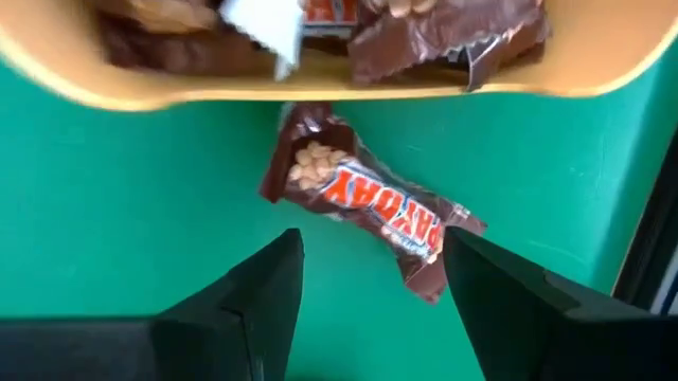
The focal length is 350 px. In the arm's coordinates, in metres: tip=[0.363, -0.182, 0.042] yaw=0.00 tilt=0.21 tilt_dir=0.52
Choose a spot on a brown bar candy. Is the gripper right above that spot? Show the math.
Brown bar candy: at (366, 206)
Spot straight below the gripper: (356, 226)
Gap right in the image ≈ 0.003 m
Gap up in the image ≈ 0.007 m
Image right, in the arm's axes = (cos(yaw), sin(yaw)) = (cos(0.00), sin(0.00)) = (1.000, 0.000)
Image up, in the arm's axes = (-sin(yaw), cos(yaw)) = (0.000, 1.000)
Move = gap right × image right + gap up × image up = 0.003 × (1.000, 0.000) + 0.007 × (0.000, 1.000) = (0.003, 0.007) m
Target = tip + move = (0.363, -0.182) + (0.003, 0.007) = (0.366, -0.175) m
Length of the move = √(0.003² + 0.007²) = 0.008 m
Lined up (within 0.02 m)? 0.008 < 0.02, so yes
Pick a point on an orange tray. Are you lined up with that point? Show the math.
Orange tray: at (319, 93)
Spot straight below the gripper: (356, 226)
Gap right in the image ≈ -0.016 m
Gap up in the image ≈ 0.047 m
Image right, in the arm's axes = (cos(yaw), sin(yaw)) = (cos(0.00), sin(0.00)) = (1.000, 0.000)
Image up, in the arm's axes = (-sin(yaw), cos(yaw)) = (0.000, 1.000)
Move = gap right × image right + gap up × image up = -0.016 × (1.000, 0.000) + 0.047 × (0.000, 1.000) = (-0.016, 0.047) m
Target = tip + move = (0.363, -0.182) + (-0.016, 0.047) = (0.347, -0.135) m
Length of the move = √((-0.016)² + 0.047²) = 0.050 m
Lined up (within 0.02 m)? 0.050 ≥ 0.02, so no
